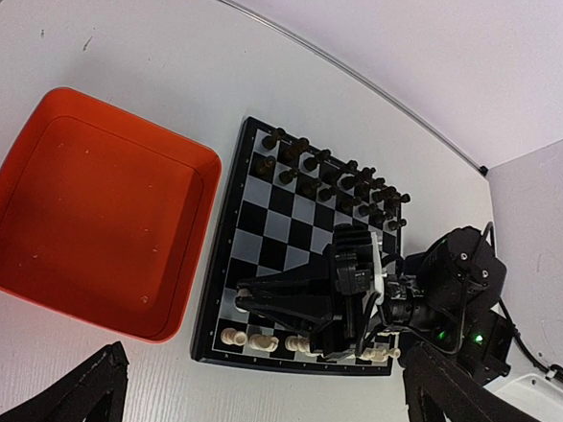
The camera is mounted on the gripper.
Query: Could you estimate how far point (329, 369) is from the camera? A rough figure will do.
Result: About 36 cm
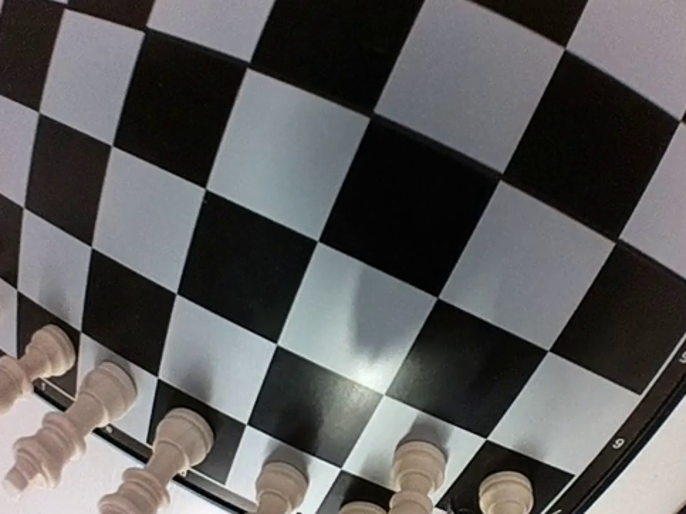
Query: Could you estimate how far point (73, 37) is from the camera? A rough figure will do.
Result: About 11 cm
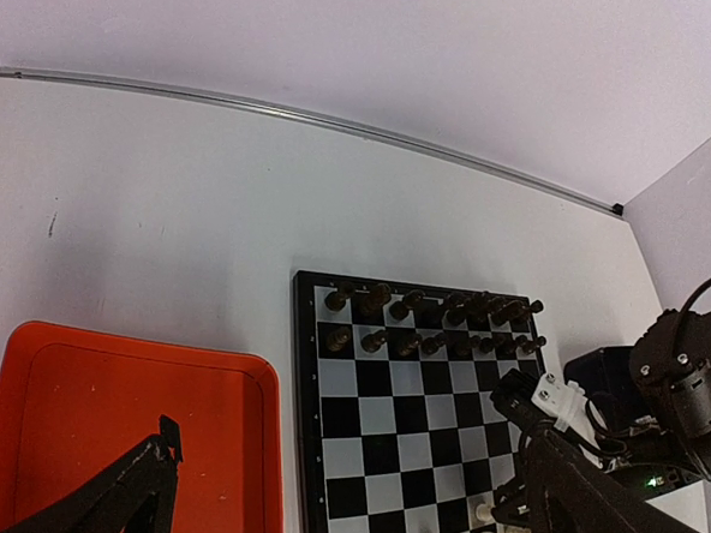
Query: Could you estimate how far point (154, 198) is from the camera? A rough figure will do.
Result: About 34 cm
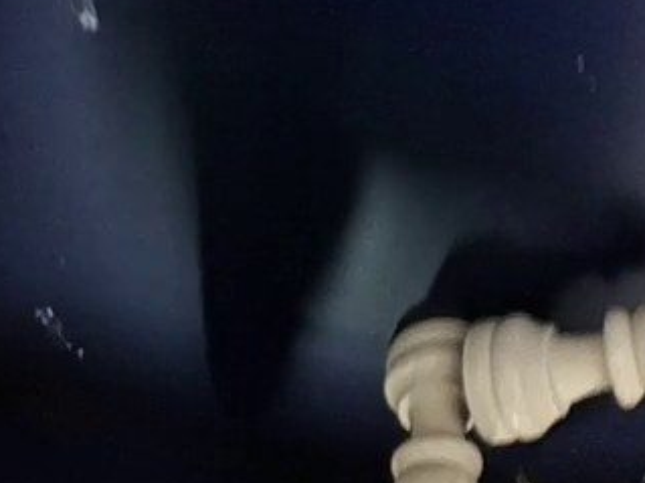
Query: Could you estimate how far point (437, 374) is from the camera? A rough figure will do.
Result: About 8 cm
